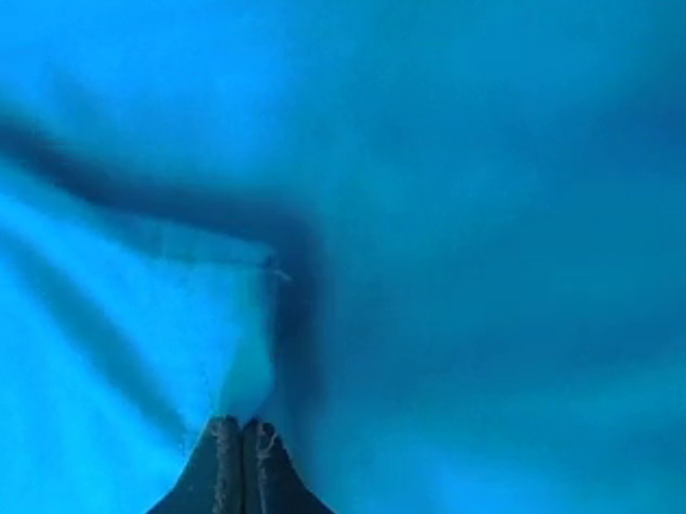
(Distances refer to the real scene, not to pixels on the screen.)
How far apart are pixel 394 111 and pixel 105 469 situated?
0.104m

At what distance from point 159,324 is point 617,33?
0.314ft

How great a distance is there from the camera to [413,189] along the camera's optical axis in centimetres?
14.4

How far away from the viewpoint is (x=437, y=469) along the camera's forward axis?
0.546 ft

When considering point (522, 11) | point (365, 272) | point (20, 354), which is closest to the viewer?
point (522, 11)

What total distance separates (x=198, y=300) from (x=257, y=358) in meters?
0.016

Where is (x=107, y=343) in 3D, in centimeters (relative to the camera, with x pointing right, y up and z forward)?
(-4.9, -1.8, 17.1)

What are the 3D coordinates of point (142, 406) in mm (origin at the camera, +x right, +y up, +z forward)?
(-43, -32, 176)

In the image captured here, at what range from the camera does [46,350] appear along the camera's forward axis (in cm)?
17.3

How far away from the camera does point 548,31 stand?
0.130 meters

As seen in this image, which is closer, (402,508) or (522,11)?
(522,11)

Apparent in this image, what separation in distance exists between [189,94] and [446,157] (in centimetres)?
4.4

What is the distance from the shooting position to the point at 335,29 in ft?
0.442

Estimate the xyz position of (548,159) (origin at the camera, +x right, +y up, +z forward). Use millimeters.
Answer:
(32, 15, 138)

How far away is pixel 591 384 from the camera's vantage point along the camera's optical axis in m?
0.154

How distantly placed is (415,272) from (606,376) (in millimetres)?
38

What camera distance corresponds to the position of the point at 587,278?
14.5 cm

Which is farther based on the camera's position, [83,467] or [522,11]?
[83,467]

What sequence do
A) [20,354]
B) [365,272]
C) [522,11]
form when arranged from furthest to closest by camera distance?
[20,354] → [365,272] → [522,11]

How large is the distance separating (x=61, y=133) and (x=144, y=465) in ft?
0.247

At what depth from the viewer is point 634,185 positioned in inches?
5.41

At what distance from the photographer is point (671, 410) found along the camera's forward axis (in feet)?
0.501

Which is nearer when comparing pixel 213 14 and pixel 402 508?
pixel 213 14
